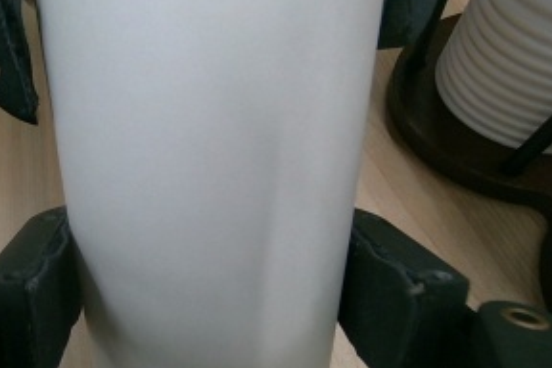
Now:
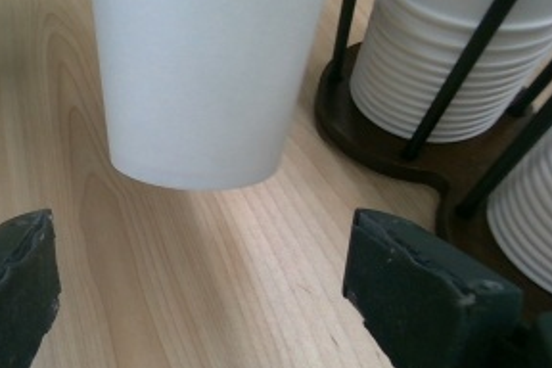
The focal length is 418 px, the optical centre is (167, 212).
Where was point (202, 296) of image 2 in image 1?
hidden
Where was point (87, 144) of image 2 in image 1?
hidden
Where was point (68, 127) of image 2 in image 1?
hidden
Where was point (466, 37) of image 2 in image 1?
out of view
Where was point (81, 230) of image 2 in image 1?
hidden
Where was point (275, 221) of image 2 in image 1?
hidden
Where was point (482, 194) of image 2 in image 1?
out of view
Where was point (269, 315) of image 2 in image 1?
hidden
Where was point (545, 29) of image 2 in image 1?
out of view
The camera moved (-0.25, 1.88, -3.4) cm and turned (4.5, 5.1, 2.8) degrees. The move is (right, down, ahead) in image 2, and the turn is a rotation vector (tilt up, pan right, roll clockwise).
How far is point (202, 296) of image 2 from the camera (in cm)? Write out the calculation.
In image 1: hidden, so can't triangulate
Estimated depth: about 19.3 cm
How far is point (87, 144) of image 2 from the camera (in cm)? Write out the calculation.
In image 1: hidden, so can't triangulate
Estimated depth: about 25.2 cm
